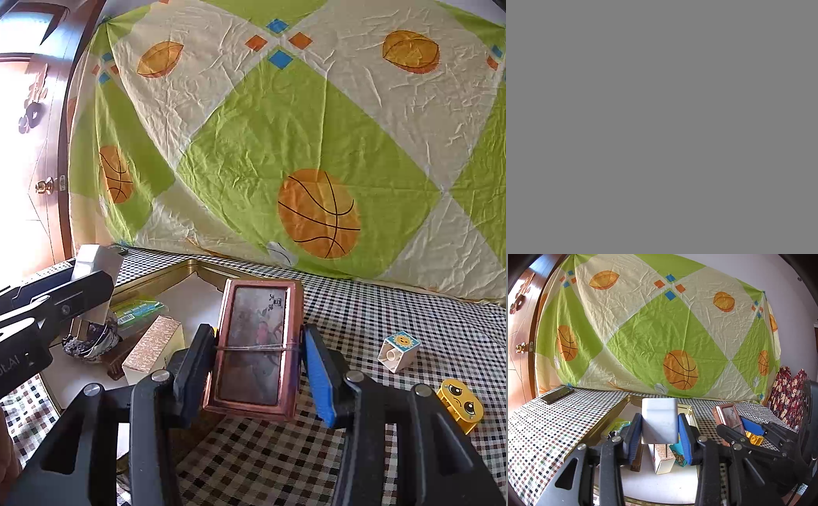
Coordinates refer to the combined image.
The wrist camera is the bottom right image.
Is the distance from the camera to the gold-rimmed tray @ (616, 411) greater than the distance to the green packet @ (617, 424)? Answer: yes
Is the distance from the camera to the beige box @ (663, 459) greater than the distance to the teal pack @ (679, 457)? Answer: no
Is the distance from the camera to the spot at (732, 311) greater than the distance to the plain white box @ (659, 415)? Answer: yes
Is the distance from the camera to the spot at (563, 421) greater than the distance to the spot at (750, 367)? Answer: no
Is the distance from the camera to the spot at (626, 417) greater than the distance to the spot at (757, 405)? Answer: no
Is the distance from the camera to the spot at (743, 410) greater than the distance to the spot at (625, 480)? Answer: yes
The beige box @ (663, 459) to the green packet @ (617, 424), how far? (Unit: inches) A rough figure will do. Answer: 5 inches
